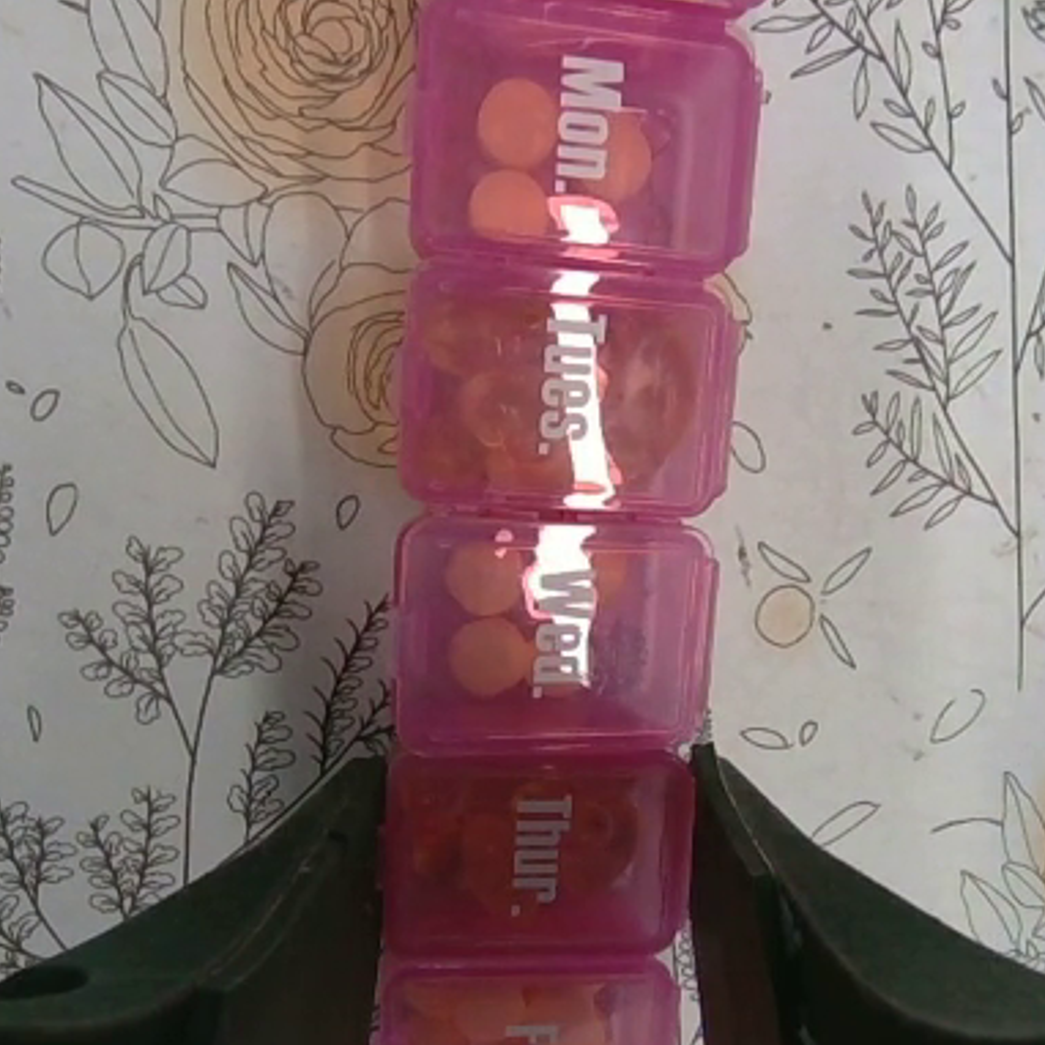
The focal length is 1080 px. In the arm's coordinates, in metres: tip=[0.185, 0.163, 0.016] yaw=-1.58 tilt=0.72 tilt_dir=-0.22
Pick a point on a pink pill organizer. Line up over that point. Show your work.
Pink pill organizer: at (564, 387)
Where the gripper would land: (540, 781)
Error right in the picture ≈ 0.000 m
Error up in the picture ≈ 0.053 m
Picture right, in the arm's axes = (cos(yaw), sin(yaw)) = (cos(-1.58), sin(-1.58)) = (-0.009, -1.000)
Picture up, in the arm's axes = (-sin(yaw), cos(yaw)) = (1.000, -0.009)
Move = error right * picture right + error up * picture up = 0.000 * (-0.009, -1.000) + 0.053 * (1.000, -0.009) = (0.053, 0.000) m
New position = tip + move = (0.185, 0.163) + (0.053, 0.000) = (0.238, 0.163) m
Length of the move = sqrt(0.053^2 + 0.000^2) = 0.053 m
Lined up to begin with (within 0.02 m)? 0.053 >= 0.02, so no
